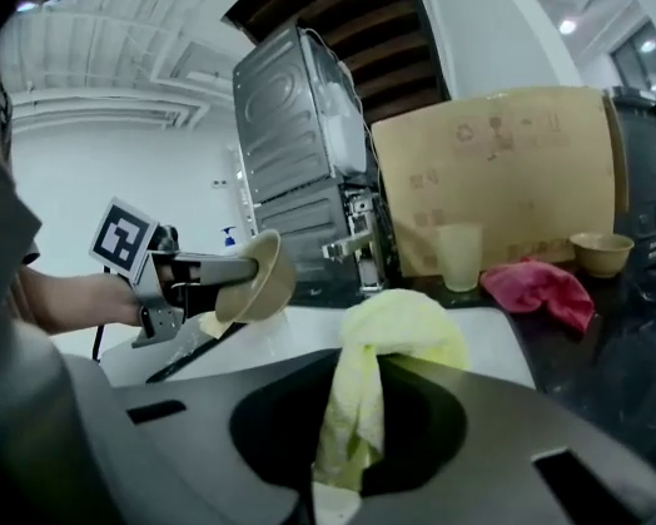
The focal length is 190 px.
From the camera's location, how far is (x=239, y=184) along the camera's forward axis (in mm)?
2358

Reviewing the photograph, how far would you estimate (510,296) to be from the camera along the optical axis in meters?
0.17

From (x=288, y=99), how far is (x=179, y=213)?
185.1cm

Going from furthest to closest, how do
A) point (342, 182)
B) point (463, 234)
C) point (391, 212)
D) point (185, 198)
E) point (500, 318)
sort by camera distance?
point (185, 198)
point (342, 182)
point (391, 212)
point (463, 234)
point (500, 318)

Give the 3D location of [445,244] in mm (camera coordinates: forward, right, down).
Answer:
(252, 176, -26)

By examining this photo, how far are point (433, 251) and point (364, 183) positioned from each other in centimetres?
56.6

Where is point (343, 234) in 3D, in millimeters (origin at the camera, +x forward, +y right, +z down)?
(701, 58, -104)

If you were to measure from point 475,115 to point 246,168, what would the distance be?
943 millimetres

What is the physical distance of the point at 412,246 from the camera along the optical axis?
363 millimetres

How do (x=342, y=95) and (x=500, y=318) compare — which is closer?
(x=500, y=318)

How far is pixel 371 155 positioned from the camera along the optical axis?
891 mm

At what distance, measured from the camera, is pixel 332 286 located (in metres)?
0.43

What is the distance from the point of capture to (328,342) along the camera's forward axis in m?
0.25

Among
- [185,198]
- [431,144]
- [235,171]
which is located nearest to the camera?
[431,144]

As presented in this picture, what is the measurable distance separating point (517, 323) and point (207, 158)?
288.9cm

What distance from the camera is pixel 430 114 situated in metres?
0.25

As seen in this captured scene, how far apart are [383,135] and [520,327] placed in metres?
0.38

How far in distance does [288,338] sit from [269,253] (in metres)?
0.14

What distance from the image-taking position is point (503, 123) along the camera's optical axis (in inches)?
7.47

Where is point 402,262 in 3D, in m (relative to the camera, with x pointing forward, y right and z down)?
(0.387, 0.161, 0.001)

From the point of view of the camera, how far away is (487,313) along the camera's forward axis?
191 millimetres

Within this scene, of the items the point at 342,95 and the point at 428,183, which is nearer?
the point at 428,183

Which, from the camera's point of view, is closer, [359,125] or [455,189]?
[455,189]
